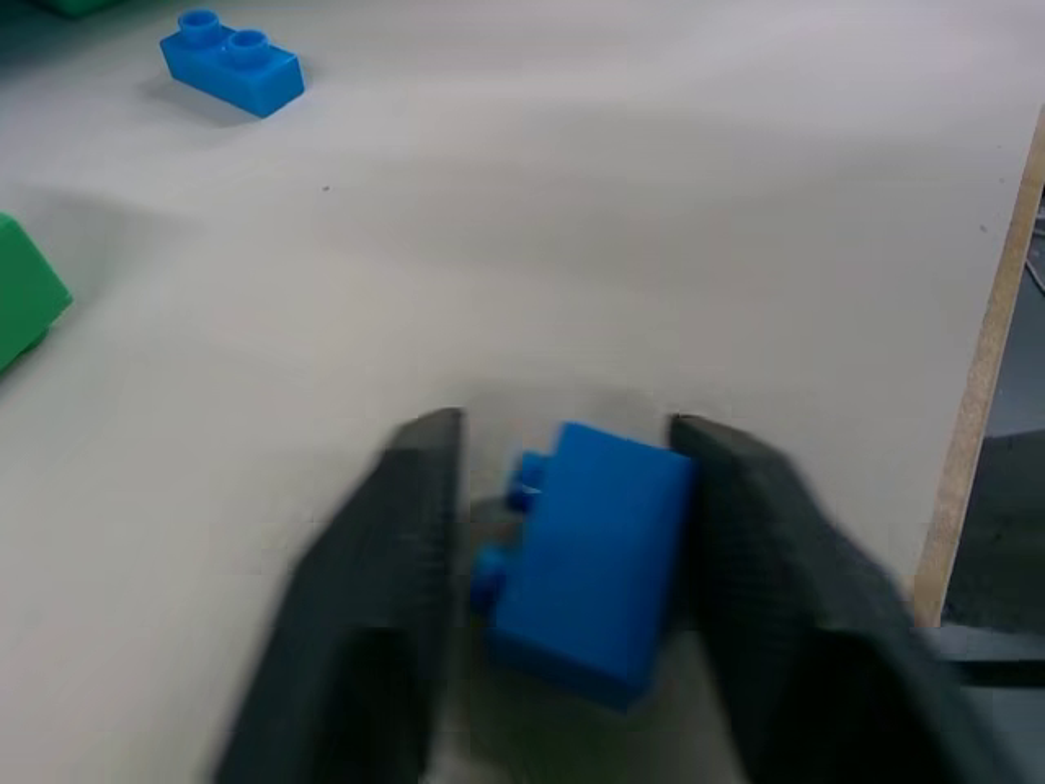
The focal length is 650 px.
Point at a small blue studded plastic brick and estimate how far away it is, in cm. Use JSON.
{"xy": [588, 556], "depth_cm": 8.4}
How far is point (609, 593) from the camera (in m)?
0.081
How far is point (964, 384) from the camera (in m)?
0.115
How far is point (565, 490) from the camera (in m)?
0.090
